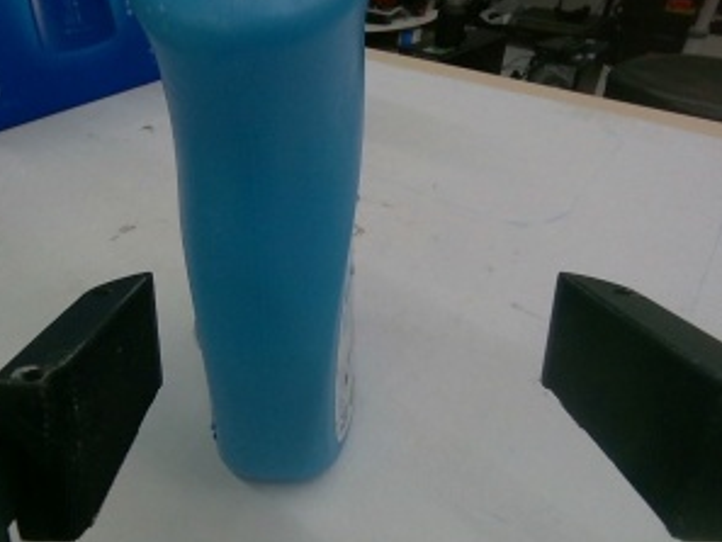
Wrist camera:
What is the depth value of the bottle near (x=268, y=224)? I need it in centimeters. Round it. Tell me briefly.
In this image, the depth of the bottle near (x=268, y=224) is roughly 11 cm.

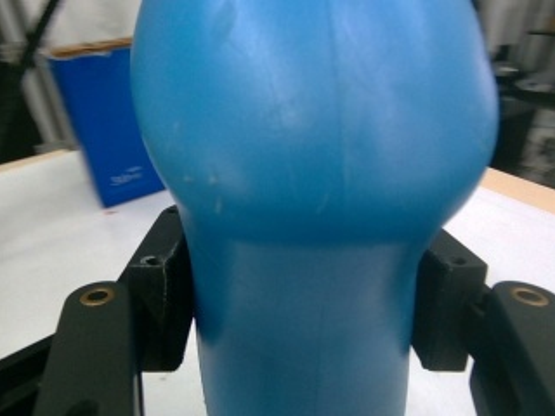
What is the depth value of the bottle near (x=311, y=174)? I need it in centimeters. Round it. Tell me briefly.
In this image, the depth of the bottle near (x=311, y=174) is roughly 5 cm.

